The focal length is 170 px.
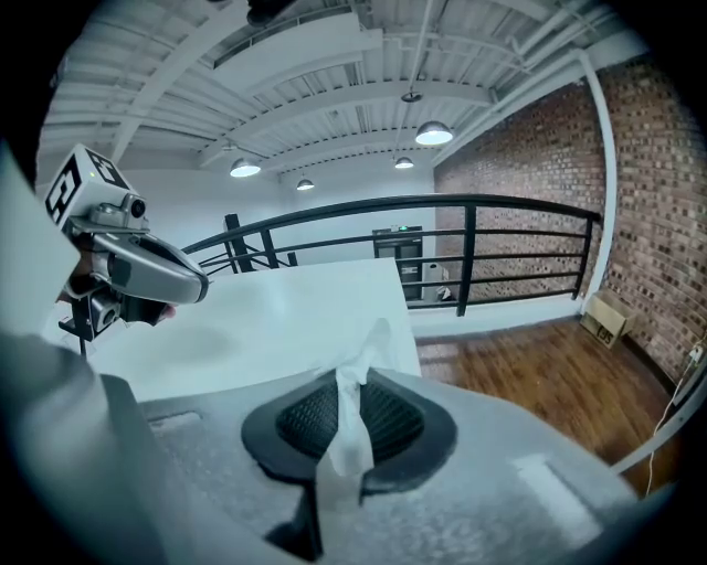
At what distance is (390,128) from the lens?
3.241 metres

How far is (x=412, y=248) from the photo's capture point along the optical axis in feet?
22.340

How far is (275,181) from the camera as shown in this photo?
207.97 inches

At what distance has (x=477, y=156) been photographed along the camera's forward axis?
8.374ft

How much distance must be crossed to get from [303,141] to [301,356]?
5.072 metres

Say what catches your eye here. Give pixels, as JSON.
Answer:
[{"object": "tissue", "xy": [357, 371]}]

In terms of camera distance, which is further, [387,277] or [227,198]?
[227,198]

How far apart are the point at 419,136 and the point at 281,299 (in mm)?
2685

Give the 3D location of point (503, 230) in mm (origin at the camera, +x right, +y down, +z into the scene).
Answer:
(1007, -362, 892)

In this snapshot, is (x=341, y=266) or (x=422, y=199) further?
(x=422, y=199)

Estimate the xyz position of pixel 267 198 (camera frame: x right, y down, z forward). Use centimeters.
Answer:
(-297.5, -291.7, 500.1)

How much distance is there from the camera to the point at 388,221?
6.220 m

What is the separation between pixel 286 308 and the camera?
0.297 m

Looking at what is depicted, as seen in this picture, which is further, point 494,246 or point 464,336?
point 494,246

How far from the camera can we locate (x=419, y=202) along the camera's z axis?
0.905 meters

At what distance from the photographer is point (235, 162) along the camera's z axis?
6.596 feet

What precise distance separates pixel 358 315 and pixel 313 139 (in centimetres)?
498.2

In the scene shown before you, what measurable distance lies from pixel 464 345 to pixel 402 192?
6121mm
